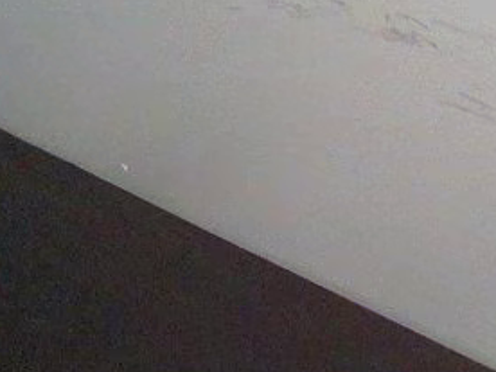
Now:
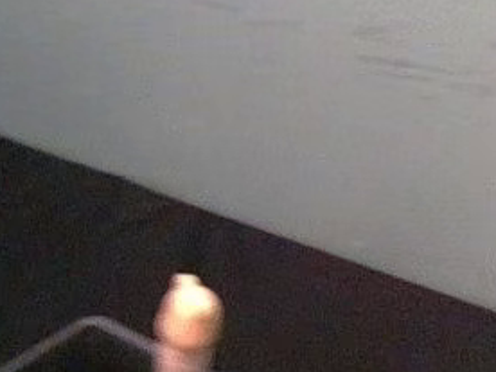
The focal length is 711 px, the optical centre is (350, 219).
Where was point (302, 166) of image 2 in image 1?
[70, 62]
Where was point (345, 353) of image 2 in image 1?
[92, 282]
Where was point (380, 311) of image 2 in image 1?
[140, 242]
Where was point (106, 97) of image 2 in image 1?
out of view
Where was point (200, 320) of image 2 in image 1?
out of view
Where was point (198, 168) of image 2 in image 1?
out of view
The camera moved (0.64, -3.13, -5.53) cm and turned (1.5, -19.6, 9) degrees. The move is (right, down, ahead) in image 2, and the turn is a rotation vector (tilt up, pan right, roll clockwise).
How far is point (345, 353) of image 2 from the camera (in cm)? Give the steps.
Match in image 1: (92, 282)
Lens distortion: small
Without the rotation = (92, 282) rotated by (-1.5, 19.6, -9) degrees = (358, 316)
Disparity in y = 316 - 353 = -37 px
Pixels from centre = 316 - 219 = 97 px
Depth = (focal length × move down - pixels from centre × move ahead) / disparity = (711 × (-3.13) - 97 × (-5.53)) / (-37) = (-2225.43 - (-536.41)) / (-37) = -1689.02 / (-37) = 45.6 cm
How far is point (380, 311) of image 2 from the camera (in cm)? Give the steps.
Match in image 1: (140, 242)
Lens distortion: small
Without the rotation = (140, 242) rotated by (-1.5, 19.6, -9) degrees = (395, 272)
Disparity in y = 272 - 311 = -39 px
Pixels from centre = 272 - 219 = 53 px
Depth = (focal length × move down - pixels from centre × move ahead) / disparity = (711 × (-3.13) - 53 × (-5.53)) / (-39) = (-2225.43 - (-293.09)) / (-39) = -1932.34 / (-39) = 49.5 cm
